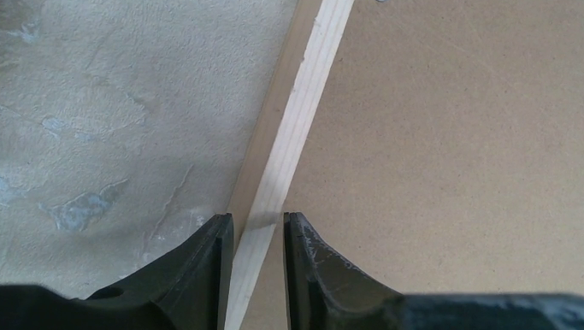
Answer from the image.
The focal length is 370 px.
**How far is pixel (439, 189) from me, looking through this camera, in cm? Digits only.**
21.5

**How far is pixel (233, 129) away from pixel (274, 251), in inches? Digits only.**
2.4

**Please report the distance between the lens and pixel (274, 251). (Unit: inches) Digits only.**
6.9

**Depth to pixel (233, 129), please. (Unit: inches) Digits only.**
6.2

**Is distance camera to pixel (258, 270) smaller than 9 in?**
Yes.

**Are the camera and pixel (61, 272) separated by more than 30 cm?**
No.

